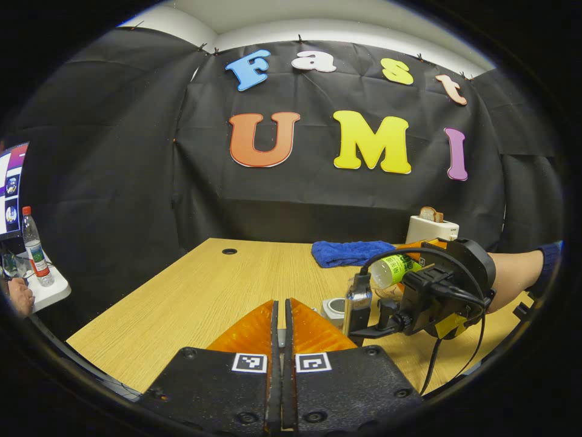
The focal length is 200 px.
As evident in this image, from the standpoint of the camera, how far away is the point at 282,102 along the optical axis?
690mm

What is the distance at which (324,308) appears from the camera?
262mm

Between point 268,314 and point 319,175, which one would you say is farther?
point 319,175

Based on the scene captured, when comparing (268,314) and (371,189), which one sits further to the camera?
(371,189)

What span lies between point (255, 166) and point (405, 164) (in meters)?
0.60

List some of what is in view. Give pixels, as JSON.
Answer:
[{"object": "teapot", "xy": [337, 309]}, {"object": "bottle", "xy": [395, 271]}]

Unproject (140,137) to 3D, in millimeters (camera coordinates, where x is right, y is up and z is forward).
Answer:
(-572, 363, 519)

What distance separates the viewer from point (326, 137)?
2.254ft

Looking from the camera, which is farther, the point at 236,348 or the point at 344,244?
the point at 344,244

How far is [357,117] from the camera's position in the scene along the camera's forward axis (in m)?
0.66

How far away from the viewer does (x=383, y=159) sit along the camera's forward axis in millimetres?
670

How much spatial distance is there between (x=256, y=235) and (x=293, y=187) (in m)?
0.25

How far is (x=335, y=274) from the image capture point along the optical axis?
0.49 metres

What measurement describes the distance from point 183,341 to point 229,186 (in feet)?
2.10

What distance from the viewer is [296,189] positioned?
71.0 centimetres

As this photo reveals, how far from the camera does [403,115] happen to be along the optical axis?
2.079 feet

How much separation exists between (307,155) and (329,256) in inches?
16.85

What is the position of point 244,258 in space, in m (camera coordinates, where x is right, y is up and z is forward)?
(-0.138, -0.138, 0.558)
